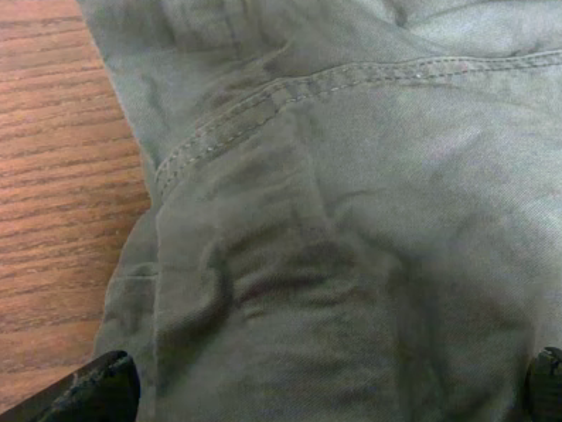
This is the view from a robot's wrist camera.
For this image, is the camera closer to pixel (91, 211) or not, when compared with pixel (445, 170)? Reply YES or NO. NO
What's the z-distance of pixel (272, 218) from the camera? Measure in millimeters. 119 mm
How far off is pixel (91, 211) from pixel (445, 170)? Measure in millimeters. 119 mm
ok so pixel (183, 384) and pixel (163, 105), which one is further away from the camera in this shot pixel (163, 105)
How far away does pixel (217, 81) sit from the point where this was shot? Measure in millimeters. 149 mm
How far from pixel (217, 81) is pixel (211, 184)? Measure in millimeters. 37 mm
